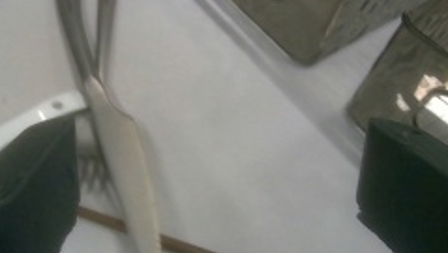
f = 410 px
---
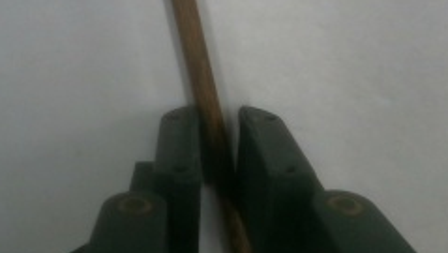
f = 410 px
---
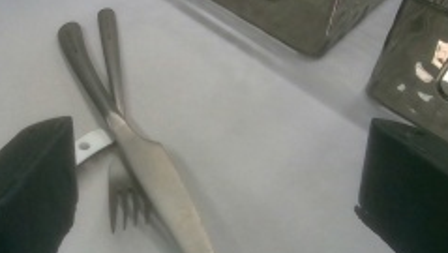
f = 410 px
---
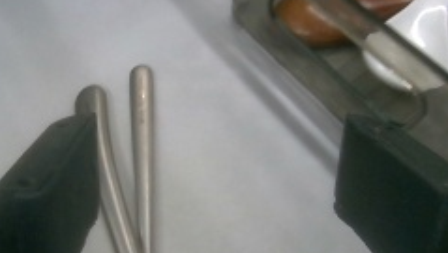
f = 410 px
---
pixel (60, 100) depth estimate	22 centimeters
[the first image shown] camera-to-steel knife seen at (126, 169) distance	20 centimeters
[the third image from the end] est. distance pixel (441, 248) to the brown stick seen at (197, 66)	9 centimeters
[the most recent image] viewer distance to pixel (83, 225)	8 centimeters
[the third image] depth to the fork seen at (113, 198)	22 centimeters
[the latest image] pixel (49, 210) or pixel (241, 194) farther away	Pixel (241, 194)
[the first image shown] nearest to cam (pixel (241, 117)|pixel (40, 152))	Pixel (40, 152)
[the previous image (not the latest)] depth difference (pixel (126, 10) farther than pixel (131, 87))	4 centimeters
